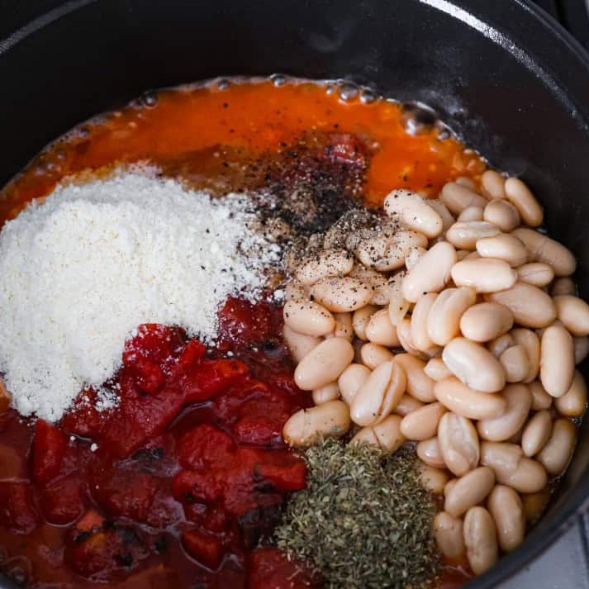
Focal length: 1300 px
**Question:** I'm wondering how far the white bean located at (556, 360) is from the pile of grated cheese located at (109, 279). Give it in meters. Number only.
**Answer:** 0.133

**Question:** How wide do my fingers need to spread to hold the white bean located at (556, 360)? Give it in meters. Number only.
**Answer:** 0.010

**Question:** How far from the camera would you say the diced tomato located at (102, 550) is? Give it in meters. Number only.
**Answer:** 0.356

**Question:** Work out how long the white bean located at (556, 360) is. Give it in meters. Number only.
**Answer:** 0.020

